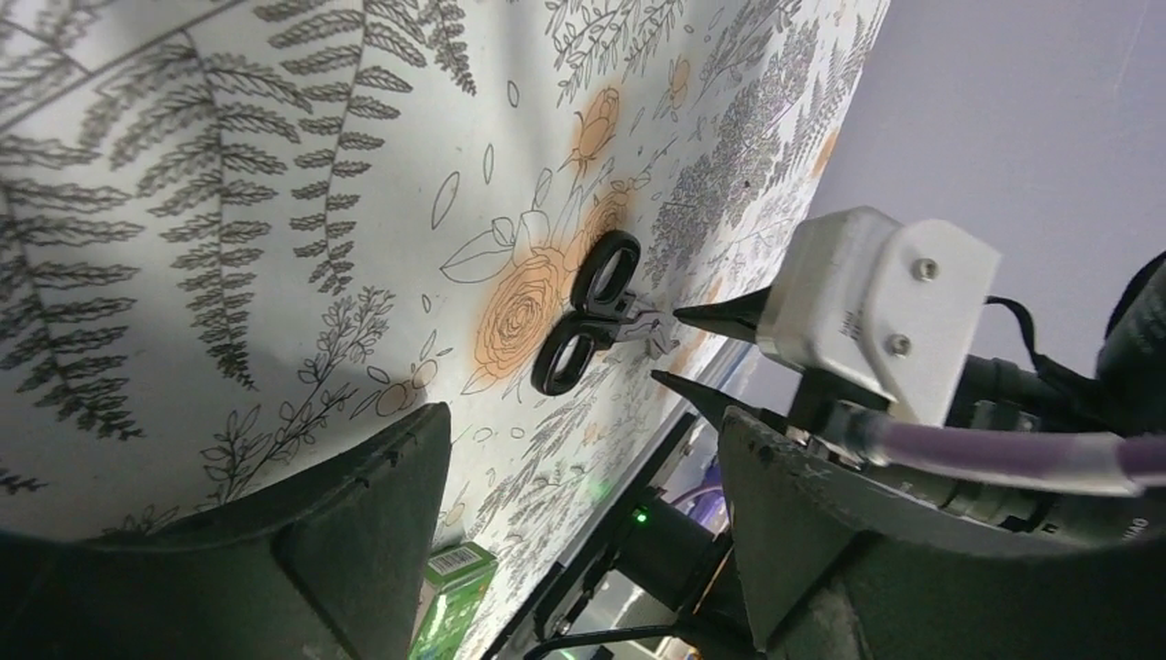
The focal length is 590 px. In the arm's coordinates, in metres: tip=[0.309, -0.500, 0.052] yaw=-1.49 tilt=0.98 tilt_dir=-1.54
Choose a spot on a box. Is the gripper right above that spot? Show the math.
Box: pixel (459, 567)
Spot straight below the gripper: (475, 350)
Gap right in the image ≈ -0.036 m
Gap up in the image ≈ -0.076 m
Image right, in the arm's axes = (cos(yaw), sin(yaw)) = (cos(-1.49), sin(-1.49)) = (0.081, -0.997)
Image up, in the arm's axes = (-sin(yaw), cos(yaw)) = (0.997, 0.081)
Move = gap right · image right + gap up · image up = -0.036 · (0.081, -0.997) + (-0.076) · (0.997, 0.081) = (-0.079, 0.030) m
New position = tip + move = (0.309, -0.500) + (-0.079, 0.030) = (0.230, -0.470) m
Length of the move = √((-0.079)² + 0.030²) = 0.085 m
Lined up (within 0.02 m)? 0.085 ≥ 0.02, so no
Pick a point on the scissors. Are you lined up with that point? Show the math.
Scissors: pixel (609, 319)
Spot straight below the gripper: (475, 350)
Gap right in the image ≈ 0.059 m
Gap up in the image ≈ -0.042 m, ignoring height (the point only appears above the landing spot because of the viewpoint)
Image right, in the arm's axes = (cos(yaw), sin(yaw)) = (cos(-1.49), sin(-1.49)) = (0.081, -0.997)
Image up, in the arm's axes = (-sin(yaw), cos(yaw)) = (0.997, 0.081)
Move = gap right · image right + gap up · image up = 0.059 · (0.081, -0.997) + (-0.042) · (0.997, 0.081) = (-0.037, -0.062) m
New position = tip + move = (0.309, -0.500) + (-0.037, -0.062) = (0.272, -0.562) m
Length of the move = √((-0.037)² + (-0.062)²) = 0.072 m
Lined up (within 0.02 m)? 0.072 ≥ 0.02, so no
